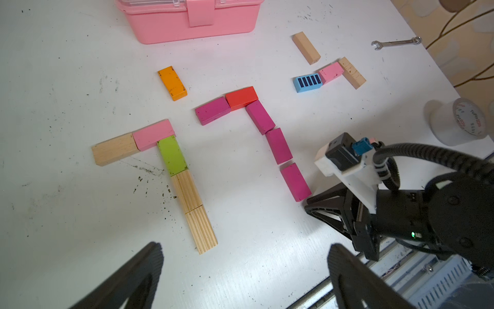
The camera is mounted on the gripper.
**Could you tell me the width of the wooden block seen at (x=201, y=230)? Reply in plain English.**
2.9 centimetres wide.

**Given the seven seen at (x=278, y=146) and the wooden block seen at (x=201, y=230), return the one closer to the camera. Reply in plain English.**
The nearer one is the wooden block.

